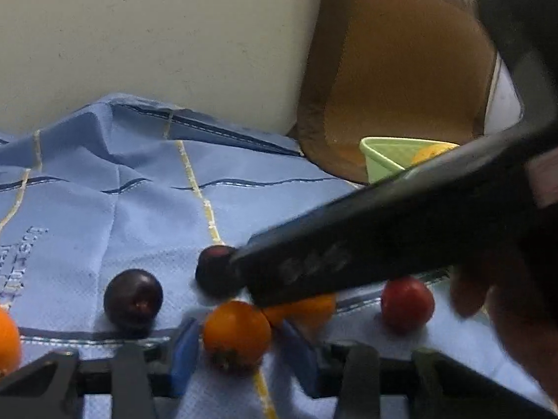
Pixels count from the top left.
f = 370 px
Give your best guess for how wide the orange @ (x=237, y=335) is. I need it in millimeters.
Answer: 28 millimeters
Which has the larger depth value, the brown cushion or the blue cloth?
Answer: the brown cushion
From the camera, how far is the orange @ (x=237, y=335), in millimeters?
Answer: 145 millimeters
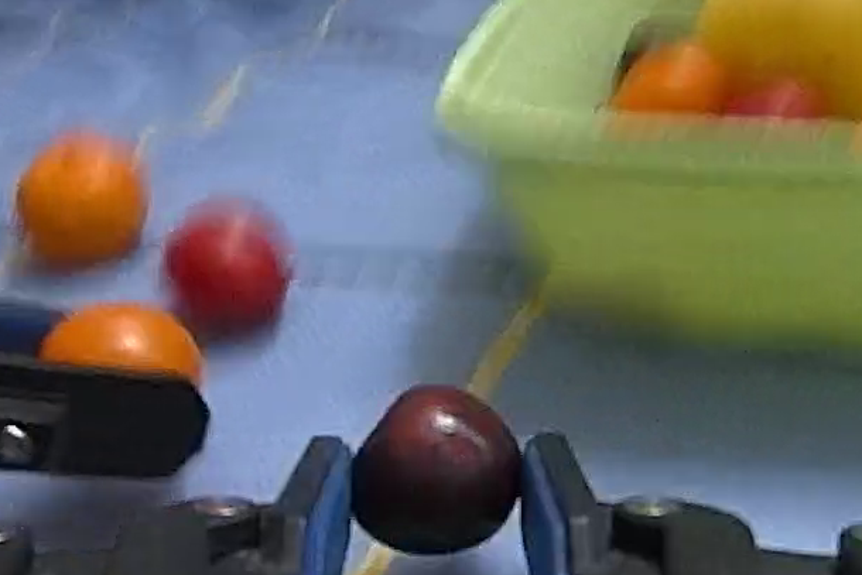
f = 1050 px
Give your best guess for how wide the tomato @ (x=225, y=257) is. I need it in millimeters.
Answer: 30 millimeters
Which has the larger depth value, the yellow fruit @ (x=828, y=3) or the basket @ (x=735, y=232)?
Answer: the yellow fruit
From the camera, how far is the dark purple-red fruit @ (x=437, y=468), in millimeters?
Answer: 140 millimeters
